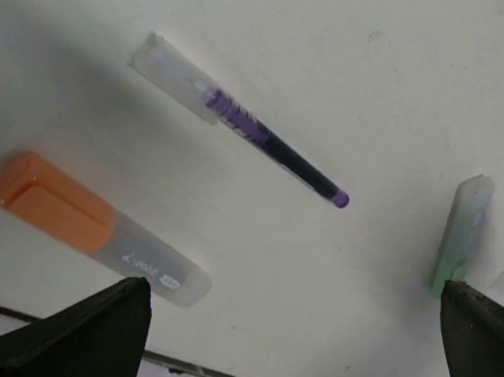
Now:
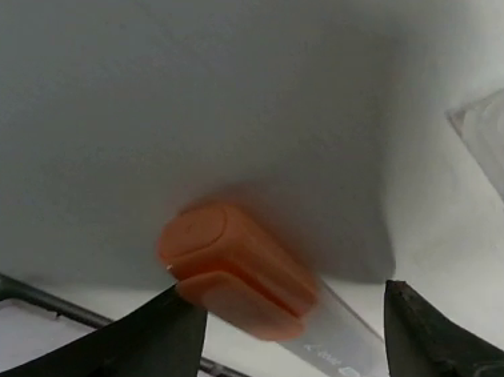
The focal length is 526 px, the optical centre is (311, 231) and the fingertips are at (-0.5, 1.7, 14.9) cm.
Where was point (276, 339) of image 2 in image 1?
[93, 250]
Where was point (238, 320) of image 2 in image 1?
[61, 233]
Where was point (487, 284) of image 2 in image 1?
[223, 180]
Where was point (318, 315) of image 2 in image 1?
[120, 227]
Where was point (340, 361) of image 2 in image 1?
[156, 270]
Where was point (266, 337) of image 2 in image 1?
[84, 249]
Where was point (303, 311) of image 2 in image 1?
[107, 221]
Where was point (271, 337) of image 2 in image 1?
[88, 249]
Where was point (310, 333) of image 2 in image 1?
[120, 243]
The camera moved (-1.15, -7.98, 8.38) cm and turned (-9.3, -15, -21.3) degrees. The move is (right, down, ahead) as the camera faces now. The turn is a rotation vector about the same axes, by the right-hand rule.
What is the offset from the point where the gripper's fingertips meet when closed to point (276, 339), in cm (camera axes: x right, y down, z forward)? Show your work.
Match in image 1: (93, 250)
Lens distortion: small
Without the rotation = (93, 250) rotated by (9.3, 15, 21.3) degrees = (259, 115)
Disparity in y = 115 - 339 = -224 px
Pixels from centre = 115 - 231 = -116 px
Depth = (focal length * move down - pixels from centre * move ahead) / disparity = (526 * (-7.98) - (-116) * 8.38) / (-224) = (-4197.48 - (-972.08)) / (-224) = -3225.4 / (-224) = 14.4 cm
Right of the camera = (x - centre x) * depth / focal length = (276 - 311) * 14.4 / 526 = -1.0 cm
Down from the camera = (y - centre y) * depth / focal length = (339 - 231) * 14.4 / 526 = 3.0 cm
From the fingertips = (right, down, depth) - fingertips = (-1.0, 3.0, 14.4) - (-0.5, 1.7, 14.9) = (-0.5, 1.3, -0.5) cm
Would the fingertips close on that exact spot? yes
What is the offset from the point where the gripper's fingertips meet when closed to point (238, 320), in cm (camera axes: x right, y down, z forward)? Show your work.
Match in image 1: (61, 233)
Lens distortion: small
Without the rotation = (61, 233) rotated by (9.3, 15, 21.3) degrees = (238, 90)
Disparity in y = 90 - 320 = -230 px
Pixels from centre = 90 - 231 = -141 px
Depth = (focal length * move down - pixels from centre * move ahead) / disparity = (526 * (-7.98) - (-141) * 8.38) / (-230) = (-4197.48 - (-1181.58)) / (-230) = -3015.9 / (-230) = 13.1 cm
Right of the camera = (x - centre x) * depth / focal length = (238 - 311) * 13.1 / 526 = -1.8 cm
Down from the camera = (y - centre y) * depth / focal length = (320 - 231) * 13.1 / 526 = 2.2 cm
From the fingertips = (right, down, depth) - fingertips = (-1.8, 2.2, 13.1) - (-0.5, 1.7, 14.9) = (-1.3, 0.5, -1.8) cm
Would the fingertips close on that exact spot? maybe
